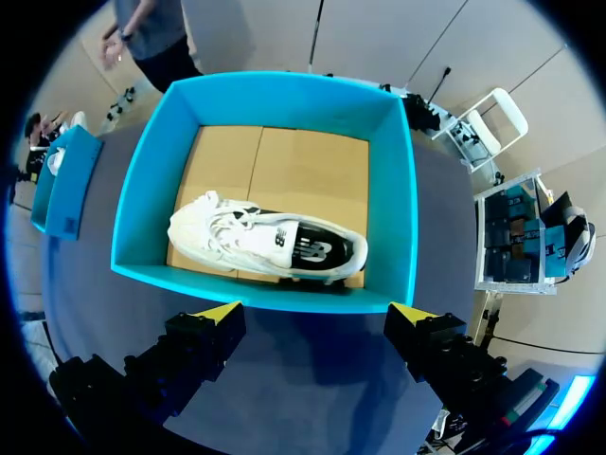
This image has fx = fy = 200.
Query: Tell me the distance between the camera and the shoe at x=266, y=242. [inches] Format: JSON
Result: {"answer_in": 8.5}
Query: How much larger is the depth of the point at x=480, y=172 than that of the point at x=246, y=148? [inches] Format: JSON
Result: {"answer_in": 44.0}
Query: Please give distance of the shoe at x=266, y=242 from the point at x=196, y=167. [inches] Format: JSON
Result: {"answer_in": 9.3}
